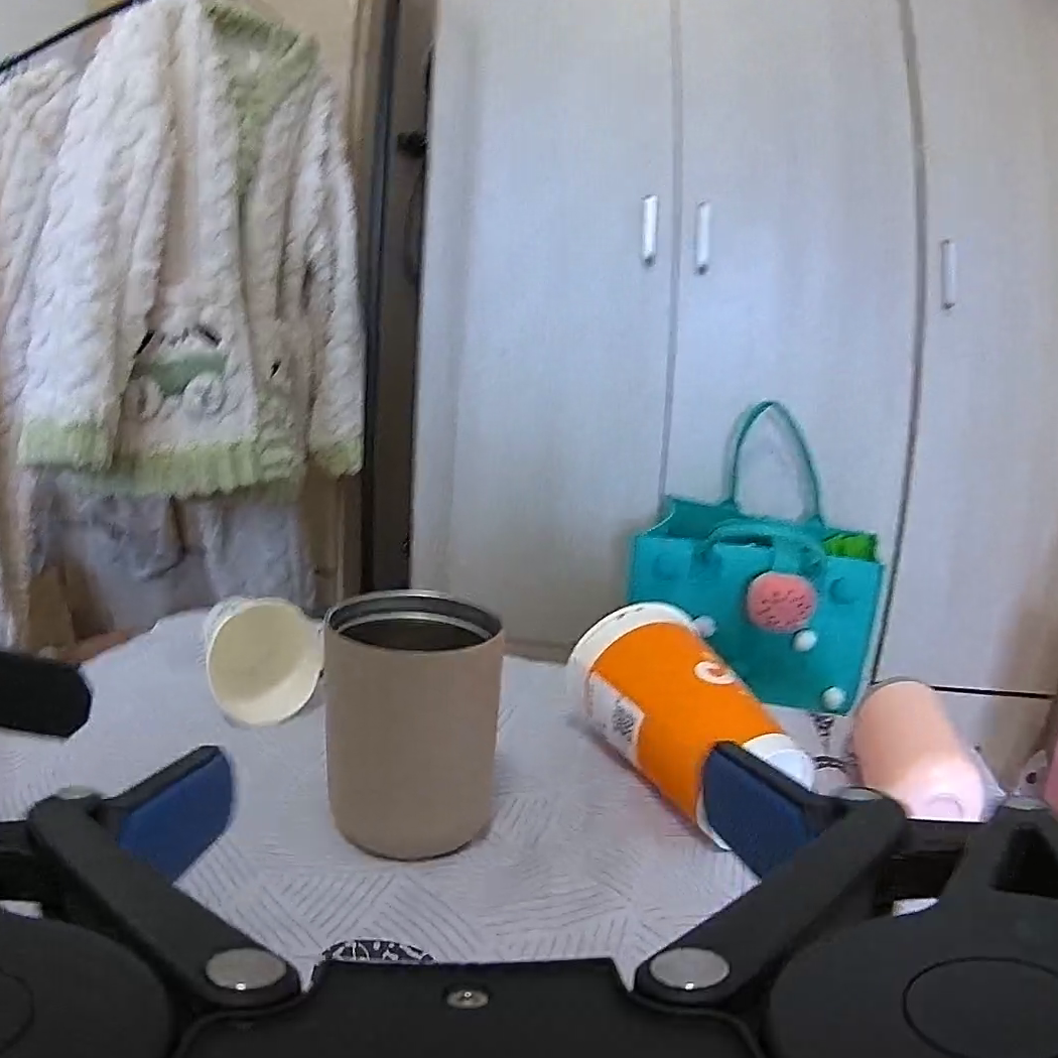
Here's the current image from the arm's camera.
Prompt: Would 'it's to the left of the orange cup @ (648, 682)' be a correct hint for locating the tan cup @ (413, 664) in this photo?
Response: yes

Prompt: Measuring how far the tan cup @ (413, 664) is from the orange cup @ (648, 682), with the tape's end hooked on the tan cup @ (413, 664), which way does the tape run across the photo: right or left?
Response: right

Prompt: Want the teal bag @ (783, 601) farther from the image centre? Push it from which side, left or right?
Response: left

